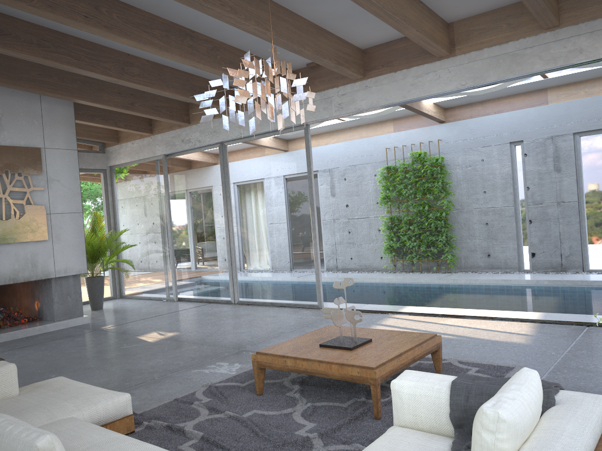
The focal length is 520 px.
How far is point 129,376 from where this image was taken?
4915 mm

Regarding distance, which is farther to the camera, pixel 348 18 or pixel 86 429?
pixel 348 18

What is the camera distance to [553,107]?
9396mm

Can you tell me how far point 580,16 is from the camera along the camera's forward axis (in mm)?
5275

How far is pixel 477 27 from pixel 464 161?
482cm

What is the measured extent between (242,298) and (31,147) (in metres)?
3.93

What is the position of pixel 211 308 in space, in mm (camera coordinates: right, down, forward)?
(-1468, 1362, 8534)

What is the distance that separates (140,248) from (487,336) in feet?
23.4

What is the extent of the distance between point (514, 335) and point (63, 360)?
4816 mm

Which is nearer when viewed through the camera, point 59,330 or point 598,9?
point 598,9

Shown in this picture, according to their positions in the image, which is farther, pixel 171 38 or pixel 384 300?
pixel 384 300

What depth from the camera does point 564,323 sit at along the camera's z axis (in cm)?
561

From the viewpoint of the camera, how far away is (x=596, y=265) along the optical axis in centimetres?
918

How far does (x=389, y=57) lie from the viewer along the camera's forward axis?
21.7ft

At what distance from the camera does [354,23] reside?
19.8 feet

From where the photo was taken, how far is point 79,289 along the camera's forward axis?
809cm

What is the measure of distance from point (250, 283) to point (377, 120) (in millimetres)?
5089

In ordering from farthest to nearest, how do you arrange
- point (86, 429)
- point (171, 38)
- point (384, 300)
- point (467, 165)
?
point (467, 165)
point (384, 300)
point (171, 38)
point (86, 429)

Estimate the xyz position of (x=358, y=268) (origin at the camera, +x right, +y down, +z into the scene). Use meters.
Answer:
(1.35, 0.99, 12.15)

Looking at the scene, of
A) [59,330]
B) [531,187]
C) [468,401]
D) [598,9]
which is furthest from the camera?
[531,187]

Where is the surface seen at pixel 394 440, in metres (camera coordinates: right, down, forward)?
(0.43, 0.99, 2.39)

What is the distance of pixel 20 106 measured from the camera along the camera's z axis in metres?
7.41

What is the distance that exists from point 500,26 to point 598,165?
461 centimetres
